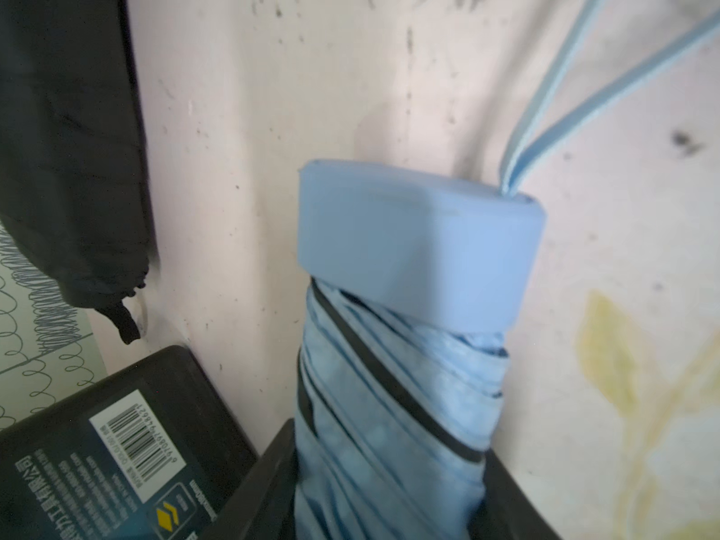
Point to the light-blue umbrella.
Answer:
(417, 243)

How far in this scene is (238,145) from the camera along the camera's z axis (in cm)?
10.9

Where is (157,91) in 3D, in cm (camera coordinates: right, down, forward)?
(-7.9, -6.6, 12.3)

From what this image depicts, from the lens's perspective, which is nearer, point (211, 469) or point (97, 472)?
point (97, 472)

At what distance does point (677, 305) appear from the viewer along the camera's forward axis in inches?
2.29

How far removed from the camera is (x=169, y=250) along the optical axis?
158mm

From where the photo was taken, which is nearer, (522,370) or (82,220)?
(522,370)

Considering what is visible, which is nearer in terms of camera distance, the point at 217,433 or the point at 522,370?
the point at 522,370

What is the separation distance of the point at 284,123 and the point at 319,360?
0.069m

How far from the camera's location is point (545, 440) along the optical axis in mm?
83

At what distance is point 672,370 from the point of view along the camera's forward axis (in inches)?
2.45

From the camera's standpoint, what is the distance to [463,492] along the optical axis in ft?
0.196

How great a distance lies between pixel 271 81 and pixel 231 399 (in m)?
0.152

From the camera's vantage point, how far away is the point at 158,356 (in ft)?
0.550

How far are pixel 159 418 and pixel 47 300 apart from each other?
20.9cm

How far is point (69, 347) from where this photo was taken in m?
0.291

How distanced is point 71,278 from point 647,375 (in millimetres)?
201

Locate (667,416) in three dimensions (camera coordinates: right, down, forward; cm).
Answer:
(7.0, 3.1, 6.5)
